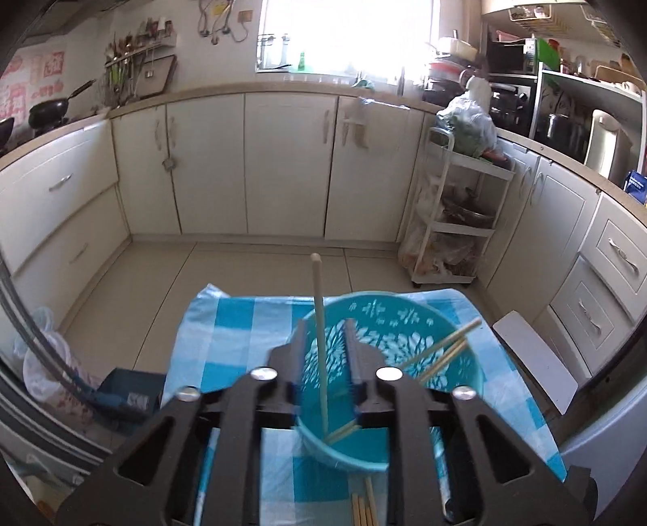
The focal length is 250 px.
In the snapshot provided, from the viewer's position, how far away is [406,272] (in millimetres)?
1152

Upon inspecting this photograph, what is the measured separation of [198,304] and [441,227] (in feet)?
2.887

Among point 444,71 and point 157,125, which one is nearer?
point 157,125

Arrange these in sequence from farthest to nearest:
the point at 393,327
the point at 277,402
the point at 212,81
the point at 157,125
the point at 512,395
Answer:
the point at 212,81 > the point at 157,125 > the point at 512,395 > the point at 393,327 > the point at 277,402

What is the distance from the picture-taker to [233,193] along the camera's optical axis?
1043mm

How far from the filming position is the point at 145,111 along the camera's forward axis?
2.432 feet

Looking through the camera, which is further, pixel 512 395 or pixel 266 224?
pixel 266 224

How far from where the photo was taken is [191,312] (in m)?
0.332

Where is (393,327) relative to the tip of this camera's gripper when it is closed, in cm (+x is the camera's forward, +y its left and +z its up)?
(6.8, -6.1, -2.0)

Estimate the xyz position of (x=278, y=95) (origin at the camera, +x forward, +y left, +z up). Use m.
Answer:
(0.802, 0.167, 0.652)

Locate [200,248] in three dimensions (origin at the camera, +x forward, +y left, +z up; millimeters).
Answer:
(1187, 631, 77)

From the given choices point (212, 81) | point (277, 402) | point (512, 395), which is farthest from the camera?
point (212, 81)

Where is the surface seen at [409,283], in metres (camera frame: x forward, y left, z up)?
(1.097, -0.407, -0.092)

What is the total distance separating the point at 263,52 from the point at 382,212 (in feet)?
3.949

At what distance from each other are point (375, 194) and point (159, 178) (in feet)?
3.349

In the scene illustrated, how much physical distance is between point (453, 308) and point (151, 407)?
77.9 centimetres

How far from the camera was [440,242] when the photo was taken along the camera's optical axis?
40.13 inches

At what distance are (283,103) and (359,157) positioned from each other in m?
0.386

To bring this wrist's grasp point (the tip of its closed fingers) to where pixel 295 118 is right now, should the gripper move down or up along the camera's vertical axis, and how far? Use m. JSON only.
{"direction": "up", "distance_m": 0.604}

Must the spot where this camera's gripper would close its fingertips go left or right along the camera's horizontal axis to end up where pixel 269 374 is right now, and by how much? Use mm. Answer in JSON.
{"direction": "left", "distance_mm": 17}

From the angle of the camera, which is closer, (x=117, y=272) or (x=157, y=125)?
(x=157, y=125)

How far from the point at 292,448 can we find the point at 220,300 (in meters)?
0.235

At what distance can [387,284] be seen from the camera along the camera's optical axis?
42.72 inches

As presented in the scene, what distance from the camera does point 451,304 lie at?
395mm

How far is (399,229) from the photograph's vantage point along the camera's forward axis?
3.883ft

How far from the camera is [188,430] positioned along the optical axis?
48mm

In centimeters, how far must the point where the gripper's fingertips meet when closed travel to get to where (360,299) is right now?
6.5
